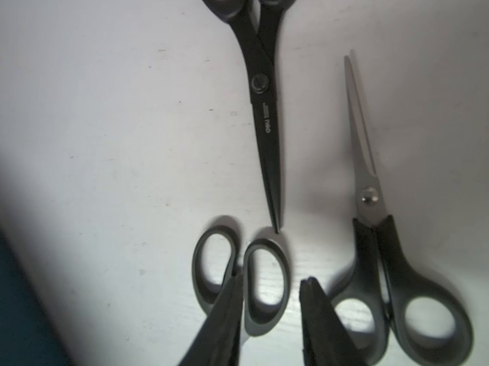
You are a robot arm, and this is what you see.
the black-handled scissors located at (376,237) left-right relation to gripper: right
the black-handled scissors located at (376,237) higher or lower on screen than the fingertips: higher
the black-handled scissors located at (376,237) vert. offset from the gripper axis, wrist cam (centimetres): 0.5 up
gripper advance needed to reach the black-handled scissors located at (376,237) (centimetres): 2.2
